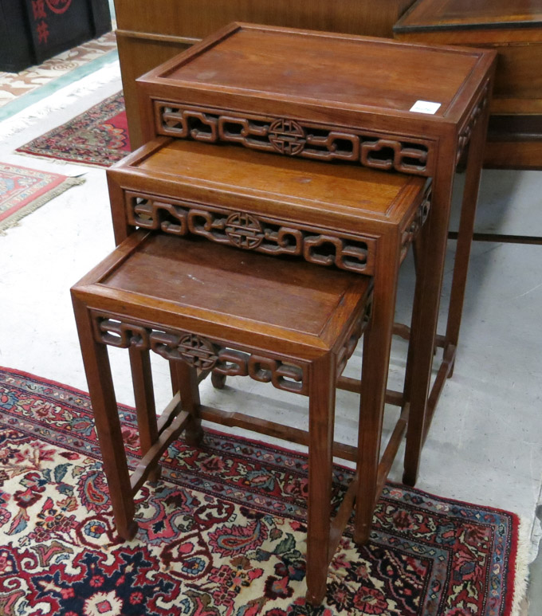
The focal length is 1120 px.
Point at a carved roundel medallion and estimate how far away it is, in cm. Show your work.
Pixel: (244, 230)
Edge pixels: (228, 217), (261, 243)
Span in pixels = sqrt((261 - 228)^2 + (243 - 217)^2) = 42 px
Actual span: about 5.8 cm
Depth = focal length * actual span / span in pixels = 1120 * 5.8 / 42 = 154.7 cm
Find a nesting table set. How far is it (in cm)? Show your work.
Pixel: (287, 247)
Edge pixels: (127, 538), (351, 36)
Span in pixels = sqrt((351 - 127)^2 + (538 - 36)^2) = 550 px
Actual span: about 77.3 cm
Depth = focal length * actual span / span in pixels = 1120 * 77.3 / 550 = 157.4 cm
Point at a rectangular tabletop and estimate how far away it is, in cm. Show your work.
Pixel: (322, 76)
Edge pixels: (143, 76), (480, 84)
Span in pixels = sqrt((480 - 143)^2 + (84 - 76)^2) = 337 px
Actual span: about 50.5 cm
Depth = focal length * actual span / span in pixels = 1120 * 50.5 / 337 = 167.8 cm
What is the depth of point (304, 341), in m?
1.412
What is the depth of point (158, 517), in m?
1.813
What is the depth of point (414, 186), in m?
1.540
